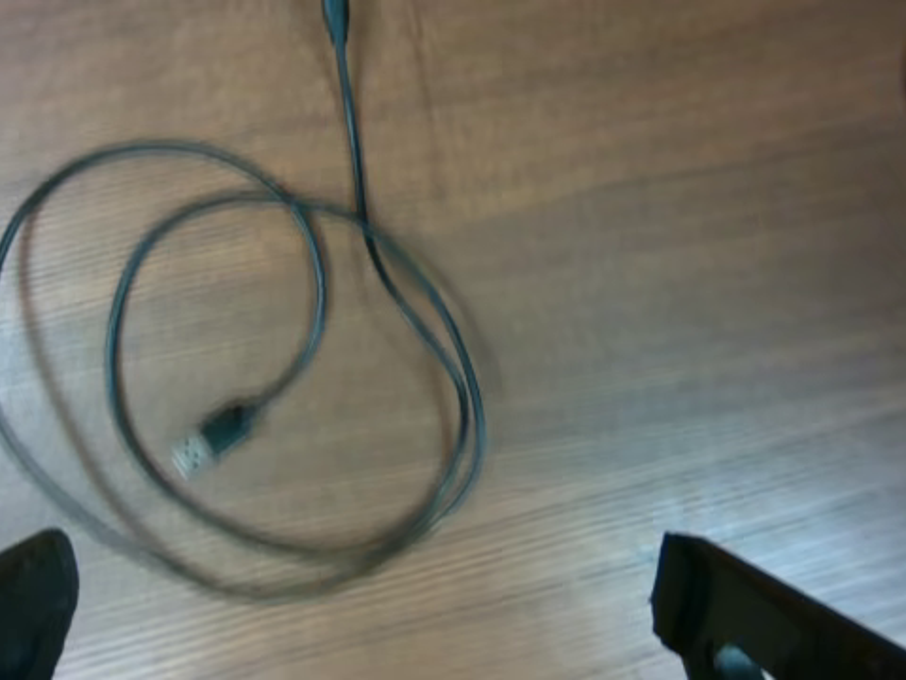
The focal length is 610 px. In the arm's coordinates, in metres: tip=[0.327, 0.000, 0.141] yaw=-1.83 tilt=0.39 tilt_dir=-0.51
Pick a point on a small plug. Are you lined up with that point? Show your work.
Small plug: pixel (223, 431)
Where the gripper would land: (338, 403)
Offset right in the picture ≈ -0.046 m
Offset up in the picture ≈ -0.011 m
Picture right, in the arm's axes = (cos(yaw), sin(yaw)) = (cos(-1.83), sin(-1.83)) = (-0.256, -0.967)
Picture up, in the arm's axes = (-sin(yaw), cos(yaw)) = (0.967, -0.256)
Move = offset right · picture right + offset up · picture up = -0.046 · (-0.256, -0.967) + (-0.011) · (0.967, -0.256) = (0.001, 0.047) m
Goal = tip + move = (0.327, 0.000) + (0.001, 0.047) = (0.328, 0.047) m
Distance to move = √(0.001² + 0.047²) = 0.047 m
Lined up (within 0.02 m)? 0.047 ≥ 0.02, so no
